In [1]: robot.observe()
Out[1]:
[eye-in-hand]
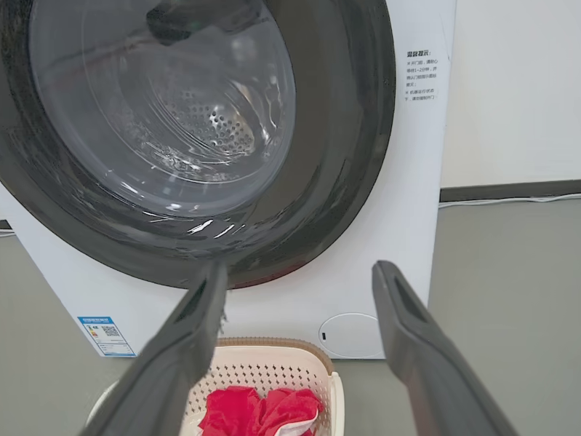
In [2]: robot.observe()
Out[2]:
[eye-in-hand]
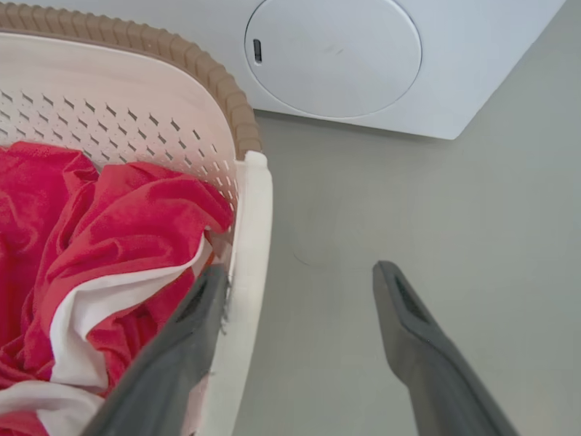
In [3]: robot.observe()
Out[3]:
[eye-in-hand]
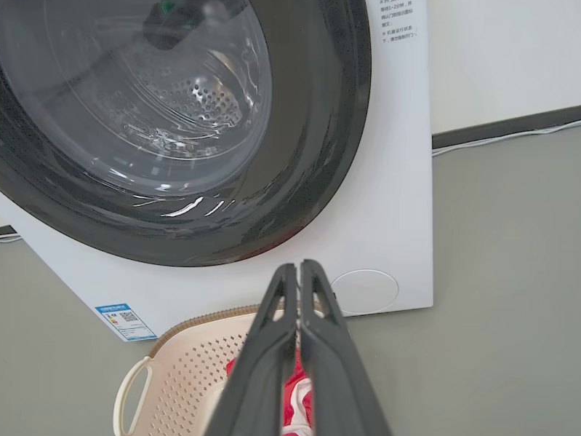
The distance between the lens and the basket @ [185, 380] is 569 millimetres.
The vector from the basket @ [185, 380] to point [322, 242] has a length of 318 millimetres.
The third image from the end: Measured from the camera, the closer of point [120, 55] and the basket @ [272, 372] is point [120, 55].
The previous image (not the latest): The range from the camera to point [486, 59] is 231 millimetres.
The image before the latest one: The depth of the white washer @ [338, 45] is 244 millimetres.
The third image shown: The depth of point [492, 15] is 860 millimetres.
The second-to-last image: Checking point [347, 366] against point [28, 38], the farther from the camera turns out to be point [347, 366].
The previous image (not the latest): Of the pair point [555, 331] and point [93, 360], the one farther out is point [555, 331].
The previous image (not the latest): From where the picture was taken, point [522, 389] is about 253 millimetres away.
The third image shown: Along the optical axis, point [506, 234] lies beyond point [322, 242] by 205 millimetres.
